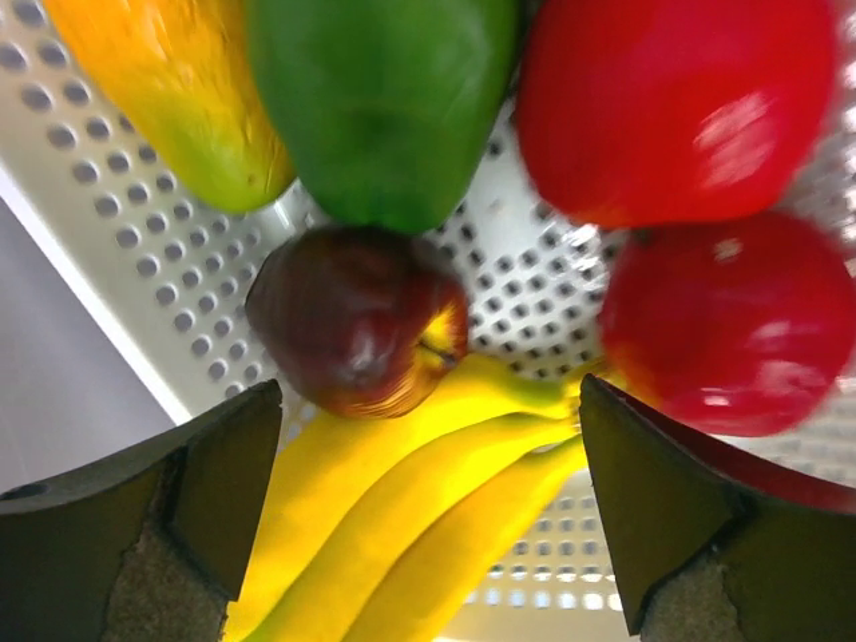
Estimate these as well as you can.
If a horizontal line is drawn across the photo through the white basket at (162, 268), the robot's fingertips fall below it.
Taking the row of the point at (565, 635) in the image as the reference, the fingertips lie above it.
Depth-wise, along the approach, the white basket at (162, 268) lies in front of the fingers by 5.7 centimeters.
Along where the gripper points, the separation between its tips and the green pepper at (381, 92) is 4.3 centimeters.
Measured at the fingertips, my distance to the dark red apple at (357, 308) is 4.1 centimeters.
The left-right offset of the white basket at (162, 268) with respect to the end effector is 9.9 centimeters left.
